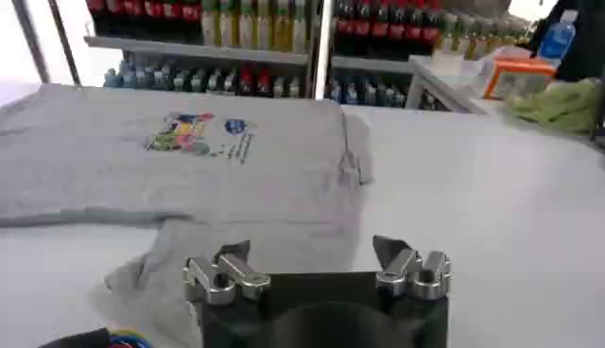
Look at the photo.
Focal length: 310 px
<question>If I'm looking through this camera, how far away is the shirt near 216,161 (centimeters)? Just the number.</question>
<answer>42.0</answer>
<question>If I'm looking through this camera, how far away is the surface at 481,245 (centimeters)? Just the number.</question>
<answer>33.4</answer>
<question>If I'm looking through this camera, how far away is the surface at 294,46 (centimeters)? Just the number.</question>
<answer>128.0</answer>
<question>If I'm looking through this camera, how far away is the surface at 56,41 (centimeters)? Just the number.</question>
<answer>180.1</answer>
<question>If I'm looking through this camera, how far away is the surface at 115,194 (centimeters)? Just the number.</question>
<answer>34.3</answer>
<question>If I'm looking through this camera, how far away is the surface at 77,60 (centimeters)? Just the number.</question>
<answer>185.7</answer>
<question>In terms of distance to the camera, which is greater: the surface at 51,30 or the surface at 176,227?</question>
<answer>surface at 51,30</answer>
